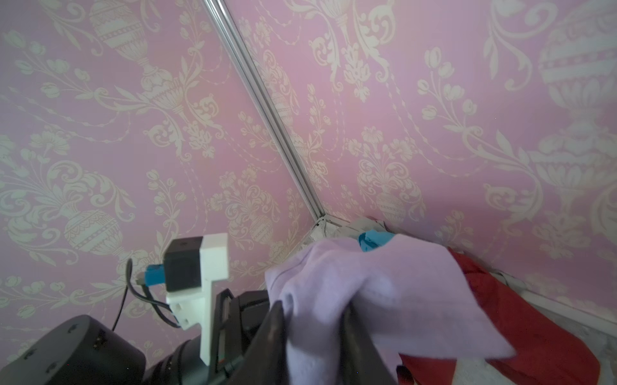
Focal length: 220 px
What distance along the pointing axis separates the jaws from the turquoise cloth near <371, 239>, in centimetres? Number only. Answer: 32.9
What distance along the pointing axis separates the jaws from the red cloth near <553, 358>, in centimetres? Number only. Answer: 10.4
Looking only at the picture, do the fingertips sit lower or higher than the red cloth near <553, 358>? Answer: higher
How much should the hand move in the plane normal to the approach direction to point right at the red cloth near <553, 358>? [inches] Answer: right 13.6; down 9.9
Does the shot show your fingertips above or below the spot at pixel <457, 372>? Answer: above
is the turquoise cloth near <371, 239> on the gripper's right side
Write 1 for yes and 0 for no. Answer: 1
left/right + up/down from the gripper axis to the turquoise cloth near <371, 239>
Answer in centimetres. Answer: right 14.6; down 23.6
